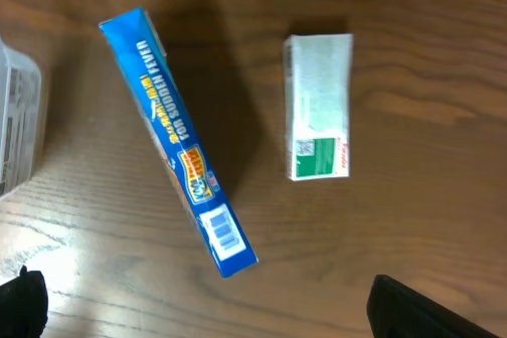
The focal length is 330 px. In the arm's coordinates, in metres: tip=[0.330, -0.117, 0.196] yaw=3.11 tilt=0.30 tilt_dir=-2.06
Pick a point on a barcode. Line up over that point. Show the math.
Barcode: at (223, 234)
Spot straight below the gripper: (182, 205)
Error right in the image ≈ 0.026 m
Error up in the image ≈ -0.018 m
Image right, in the arm's axes = (cos(yaw), sin(yaw)) = (cos(3.11), sin(3.11)) = (-1.000, 0.032)
Image up, in the arm's axes = (-sin(yaw), cos(yaw)) = (-0.032, -1.000)
Move = error right × image right + error up × image up = 0.026 × (-1.000, 0.032) + (-0.018) × (-0.032, -1.000) = (-0.025, 0.019) m
New position = tip + move = (0.330, -0.117) + (-0.025, 0.019) = (0.305, -0.098) m
Distance to move = √((-0.025)² + 0.019²) = 0.031 m
Lined up already (within 0.02 m)? 0.031 ≥ 0.02, so no
